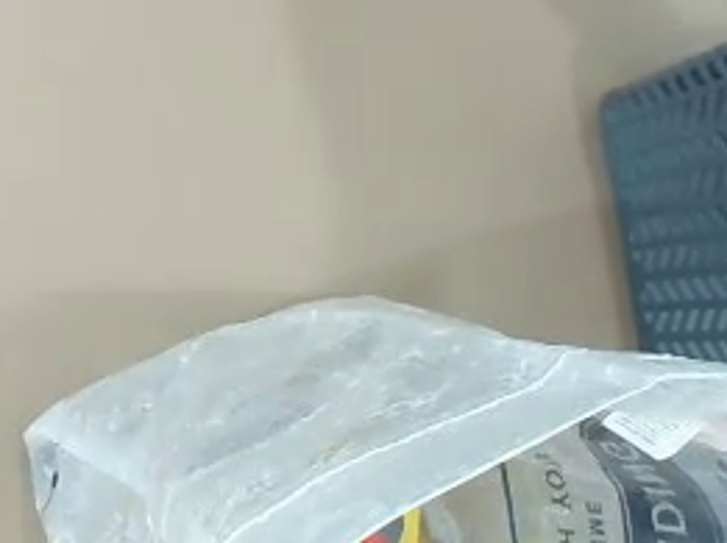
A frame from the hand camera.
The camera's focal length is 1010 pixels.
the spot at [622, 313] depth value = 0.57 m.
the spot at [650, 132] depth value = 0.49 m.
the spot at [605, 73] depth value = 0.58 m.
